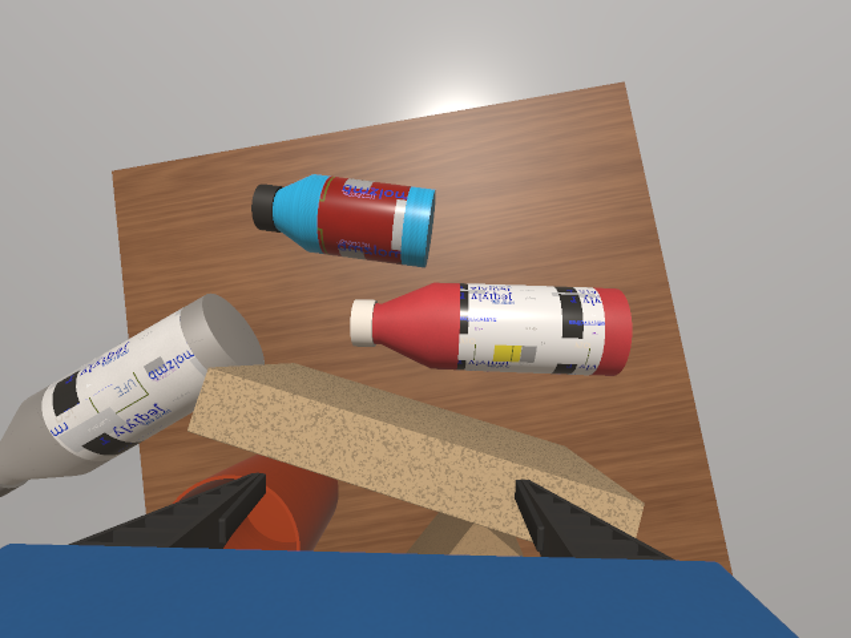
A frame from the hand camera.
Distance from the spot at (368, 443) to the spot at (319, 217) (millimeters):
141 mm
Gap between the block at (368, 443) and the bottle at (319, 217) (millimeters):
75 mm
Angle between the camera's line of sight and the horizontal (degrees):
85 deg
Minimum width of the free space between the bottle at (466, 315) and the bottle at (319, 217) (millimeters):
12 mm
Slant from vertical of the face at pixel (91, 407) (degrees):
83 deg
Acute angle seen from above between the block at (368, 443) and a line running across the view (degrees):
17 deg
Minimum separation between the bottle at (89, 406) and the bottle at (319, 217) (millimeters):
51 mm
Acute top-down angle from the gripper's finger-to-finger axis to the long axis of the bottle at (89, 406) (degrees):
32 deg
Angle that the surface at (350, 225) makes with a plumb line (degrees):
65 deg
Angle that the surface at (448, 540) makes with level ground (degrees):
90 deg
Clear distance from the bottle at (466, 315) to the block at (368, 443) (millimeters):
24 mm
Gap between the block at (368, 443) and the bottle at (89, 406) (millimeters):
11 mm
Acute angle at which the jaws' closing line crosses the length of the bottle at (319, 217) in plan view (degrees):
7 deg
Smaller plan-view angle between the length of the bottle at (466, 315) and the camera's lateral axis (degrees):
2 deg
